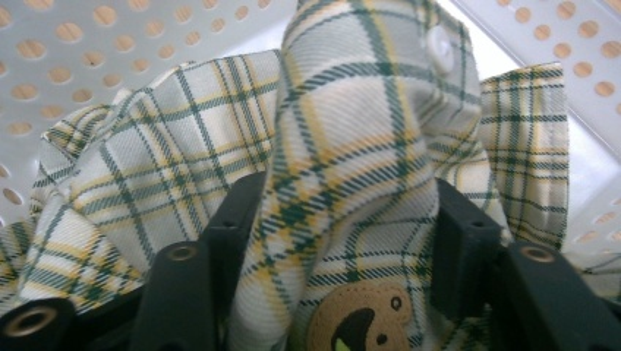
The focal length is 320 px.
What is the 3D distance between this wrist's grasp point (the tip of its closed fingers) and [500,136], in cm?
7.1

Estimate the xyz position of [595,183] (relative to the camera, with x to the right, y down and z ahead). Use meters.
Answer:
(0.169, 0.004, 0.186)

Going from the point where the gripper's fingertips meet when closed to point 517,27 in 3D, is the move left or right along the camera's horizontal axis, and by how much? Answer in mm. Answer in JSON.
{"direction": "right", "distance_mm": 116}

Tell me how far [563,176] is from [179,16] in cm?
17.3

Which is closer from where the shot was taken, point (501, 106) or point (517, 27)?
point (501, 106)

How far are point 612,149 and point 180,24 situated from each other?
24.7 centimetres

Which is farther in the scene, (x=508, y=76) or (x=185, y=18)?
(x=185, y=18)

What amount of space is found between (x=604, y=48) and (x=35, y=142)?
28.8 cm

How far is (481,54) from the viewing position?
0.687 feet

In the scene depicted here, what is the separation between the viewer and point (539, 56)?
0.615 feet

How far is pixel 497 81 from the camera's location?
12.2cm

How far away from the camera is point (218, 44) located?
0.178 meters

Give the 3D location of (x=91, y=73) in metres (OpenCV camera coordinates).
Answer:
(-0.099, -0.047, 0.143)

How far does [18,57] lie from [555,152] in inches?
7.93

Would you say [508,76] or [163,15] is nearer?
[508,76]

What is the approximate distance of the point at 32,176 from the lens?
0.517 feet

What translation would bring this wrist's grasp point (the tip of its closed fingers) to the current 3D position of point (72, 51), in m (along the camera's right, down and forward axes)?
(-0.107, -0.060, 0.018)

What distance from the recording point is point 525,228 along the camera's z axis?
0.388ft

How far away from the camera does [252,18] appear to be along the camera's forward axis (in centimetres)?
17.8

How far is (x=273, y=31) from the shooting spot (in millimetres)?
196

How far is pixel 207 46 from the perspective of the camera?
173 mm

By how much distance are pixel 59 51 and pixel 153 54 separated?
38 millimetres

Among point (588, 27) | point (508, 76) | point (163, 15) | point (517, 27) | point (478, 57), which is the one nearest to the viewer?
point (508, 76)

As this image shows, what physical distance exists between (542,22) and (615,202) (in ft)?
0.349

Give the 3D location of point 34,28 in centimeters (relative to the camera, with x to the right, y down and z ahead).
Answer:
(-10.1, -5.4, 11.6)

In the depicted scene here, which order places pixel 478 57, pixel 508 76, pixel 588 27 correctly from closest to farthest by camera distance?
pixel 508 76 < pixel 588 27 < pixel 478 57
